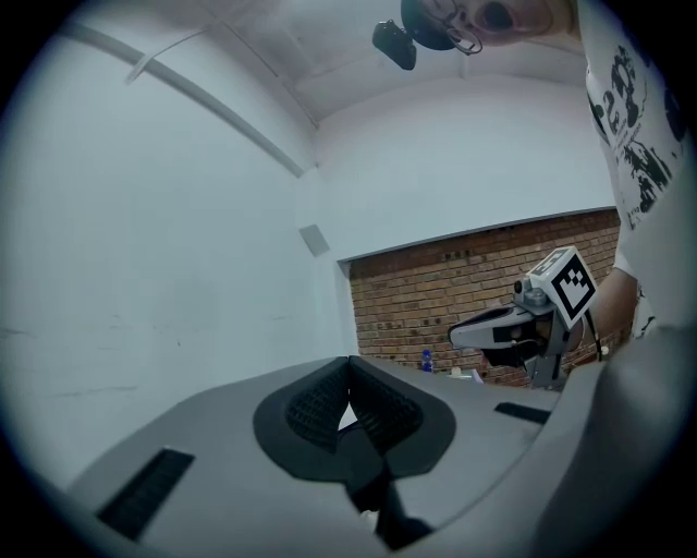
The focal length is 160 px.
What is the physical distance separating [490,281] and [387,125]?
179.7 centimetres

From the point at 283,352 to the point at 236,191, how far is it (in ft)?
3.16

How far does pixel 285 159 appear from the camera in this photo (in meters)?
1.14

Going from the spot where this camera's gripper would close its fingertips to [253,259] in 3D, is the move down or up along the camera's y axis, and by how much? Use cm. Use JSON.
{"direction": "up", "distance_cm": 14.4}

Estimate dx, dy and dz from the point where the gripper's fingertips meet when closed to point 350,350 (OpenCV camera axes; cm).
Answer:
(-0.3, 54.0, 114.4)

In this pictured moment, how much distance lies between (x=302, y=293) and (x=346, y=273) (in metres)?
0.49

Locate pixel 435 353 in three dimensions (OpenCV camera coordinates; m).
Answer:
(0.647, 0.584, 1.096)

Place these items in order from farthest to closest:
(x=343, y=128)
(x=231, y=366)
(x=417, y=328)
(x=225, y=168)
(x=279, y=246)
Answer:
1. (x=343, y=128)
2. (x=417, y=328)
3. (x=279, y=246)
4. (x=225, y=168)
5. (x=231, y=366)

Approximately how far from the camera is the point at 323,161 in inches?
61.79

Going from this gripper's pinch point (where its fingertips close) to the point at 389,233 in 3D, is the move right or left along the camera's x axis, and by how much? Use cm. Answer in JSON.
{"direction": "right", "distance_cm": 28.9}

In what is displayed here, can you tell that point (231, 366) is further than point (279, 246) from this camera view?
No

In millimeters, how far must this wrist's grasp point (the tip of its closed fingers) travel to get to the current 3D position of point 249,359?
833

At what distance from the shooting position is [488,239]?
3.415 ft

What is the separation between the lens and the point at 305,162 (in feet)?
4.47

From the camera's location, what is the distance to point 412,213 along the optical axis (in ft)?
3.74

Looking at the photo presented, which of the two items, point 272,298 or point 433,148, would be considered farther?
point 433,148

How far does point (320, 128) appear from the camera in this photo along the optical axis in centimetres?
173.8

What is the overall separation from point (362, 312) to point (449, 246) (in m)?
0.90

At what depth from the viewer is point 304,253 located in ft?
4.10

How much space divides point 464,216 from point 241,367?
1.62 m

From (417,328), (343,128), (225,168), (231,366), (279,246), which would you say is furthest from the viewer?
(343,128)

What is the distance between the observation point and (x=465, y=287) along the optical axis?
1.08 m

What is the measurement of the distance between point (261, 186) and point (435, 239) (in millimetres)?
1237

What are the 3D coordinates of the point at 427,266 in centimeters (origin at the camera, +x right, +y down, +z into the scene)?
(61.6, -8.1, 122.6)

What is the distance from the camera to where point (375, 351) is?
1293 mm

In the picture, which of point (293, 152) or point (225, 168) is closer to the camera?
point (225, 168)

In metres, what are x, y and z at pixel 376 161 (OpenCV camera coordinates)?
(0.247, -1.060, 1.325)
